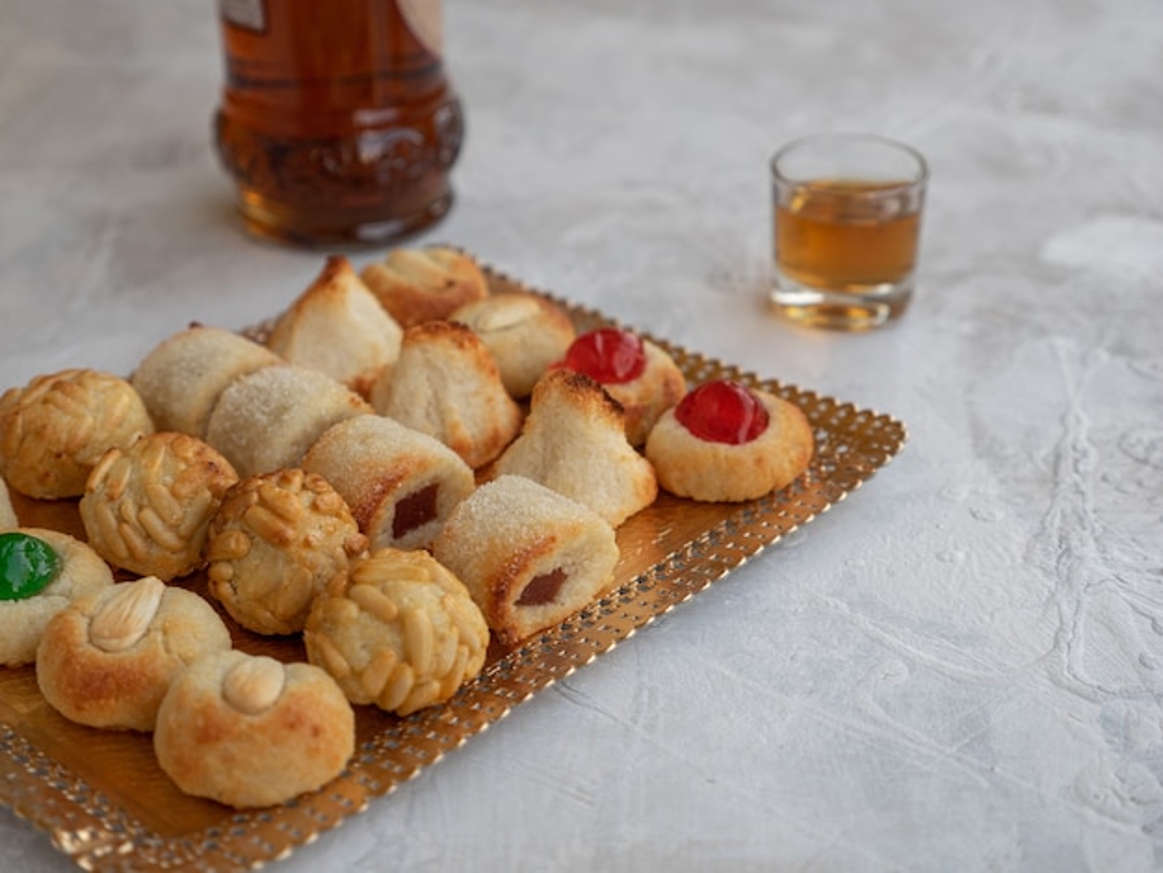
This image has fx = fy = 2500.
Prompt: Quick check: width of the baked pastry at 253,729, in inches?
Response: 1.5 in

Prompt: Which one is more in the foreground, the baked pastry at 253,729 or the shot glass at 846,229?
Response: the baked pastry

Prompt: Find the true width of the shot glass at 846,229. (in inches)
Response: 2.1 in

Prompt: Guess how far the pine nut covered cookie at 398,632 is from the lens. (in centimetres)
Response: 51.5 cm

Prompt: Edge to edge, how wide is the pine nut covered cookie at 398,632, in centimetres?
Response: 3.3 cm

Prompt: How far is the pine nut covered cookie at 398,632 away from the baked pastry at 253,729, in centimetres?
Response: 4.0 cm

